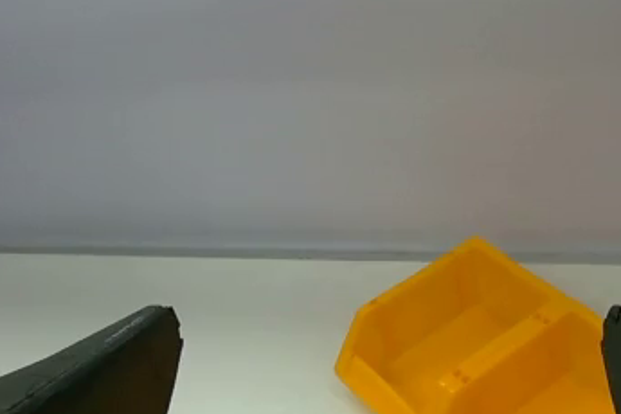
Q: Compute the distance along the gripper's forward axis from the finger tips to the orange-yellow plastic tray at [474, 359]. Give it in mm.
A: 205 millimetres
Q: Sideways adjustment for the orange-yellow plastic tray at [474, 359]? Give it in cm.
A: Right by 6.8 centimetres
